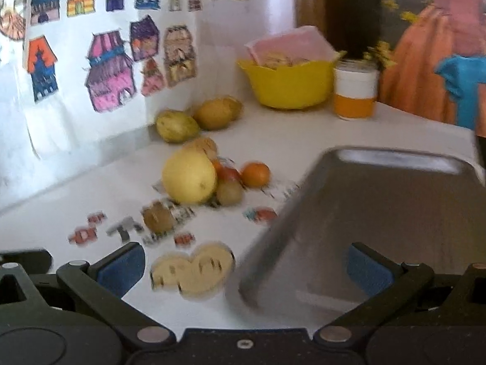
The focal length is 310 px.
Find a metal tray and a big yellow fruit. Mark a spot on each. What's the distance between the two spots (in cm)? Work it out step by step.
Metal tray: at (400, 211), depth ≈ 28.3 cm
Big yellow fruit: at (190, 178), depth ≈ 30.1 cm
Offset across the image ≈ 21.2 cm
Depth offset = 30.1 - 28.3 = 1.8 cm
Distance = sqrt(offset across the image^2 + depth offset^2) = sqrt(21.2^2 + 1.8^2) = 21.3 cm
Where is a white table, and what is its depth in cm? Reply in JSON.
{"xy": [400, 127], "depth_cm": 51.1}
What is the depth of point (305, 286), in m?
0.213
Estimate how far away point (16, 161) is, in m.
0.313
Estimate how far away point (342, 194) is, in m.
0.324
